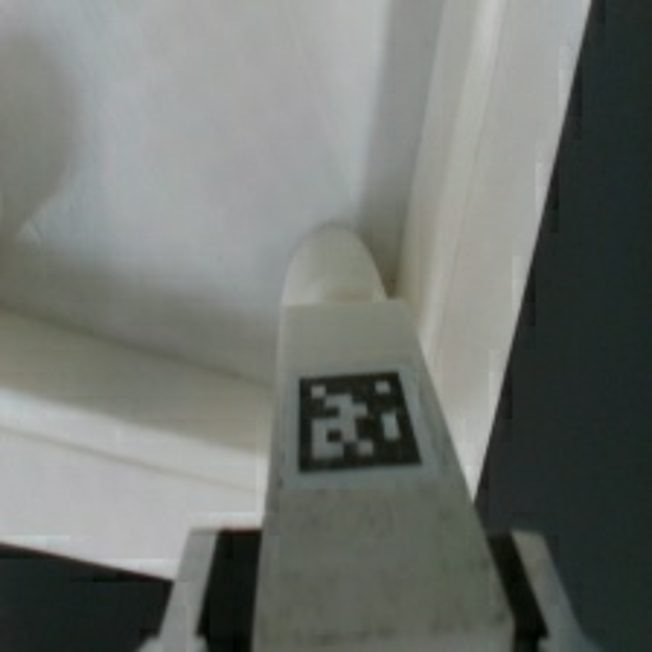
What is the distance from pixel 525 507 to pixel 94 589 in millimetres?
161

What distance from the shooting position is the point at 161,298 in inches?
5.56

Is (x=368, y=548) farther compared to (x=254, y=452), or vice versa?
(x=254, y=452)

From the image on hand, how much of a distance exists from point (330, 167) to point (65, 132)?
7.4cm

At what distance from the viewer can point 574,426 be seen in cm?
17.1

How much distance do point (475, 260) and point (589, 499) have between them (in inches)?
3.85

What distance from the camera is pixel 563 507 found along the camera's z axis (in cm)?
17.8

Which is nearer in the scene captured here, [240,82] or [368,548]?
[368,548]

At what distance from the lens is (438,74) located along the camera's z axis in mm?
127

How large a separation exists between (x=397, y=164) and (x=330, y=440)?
0.249ft

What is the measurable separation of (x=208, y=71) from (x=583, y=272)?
127mm

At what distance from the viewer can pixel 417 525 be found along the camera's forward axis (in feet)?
0.215

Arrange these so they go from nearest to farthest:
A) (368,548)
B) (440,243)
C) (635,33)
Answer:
(368,548) → (440,243) → (635,33)

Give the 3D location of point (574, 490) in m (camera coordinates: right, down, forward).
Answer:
(0.094, 0.037, 0.177)

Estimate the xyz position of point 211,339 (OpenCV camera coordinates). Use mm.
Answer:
(-38, 3, 145)

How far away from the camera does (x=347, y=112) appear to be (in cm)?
13.4

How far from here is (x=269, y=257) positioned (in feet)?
0.465

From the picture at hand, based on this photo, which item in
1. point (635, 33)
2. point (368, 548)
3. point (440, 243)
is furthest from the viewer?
point (635, 33)

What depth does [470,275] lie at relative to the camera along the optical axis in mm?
122

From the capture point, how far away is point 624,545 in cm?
18.6

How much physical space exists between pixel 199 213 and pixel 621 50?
0.433 feet

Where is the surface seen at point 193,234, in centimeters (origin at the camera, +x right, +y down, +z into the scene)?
(-4.1, -1.5, 13.8)

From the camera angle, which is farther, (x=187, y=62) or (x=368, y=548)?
(x=187, y=62)
